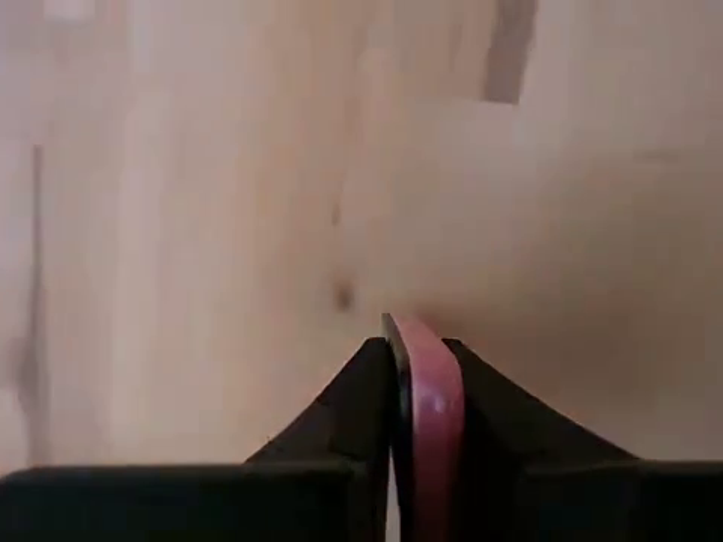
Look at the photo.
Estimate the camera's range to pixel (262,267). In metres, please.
about 0.156 m

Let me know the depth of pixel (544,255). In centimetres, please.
about 12.2 cm

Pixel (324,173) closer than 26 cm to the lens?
yes

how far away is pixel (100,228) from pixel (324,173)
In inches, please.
about 3.8 in

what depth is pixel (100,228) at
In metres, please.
about 0.183 m

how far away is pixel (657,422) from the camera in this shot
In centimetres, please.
about 11.6 cm

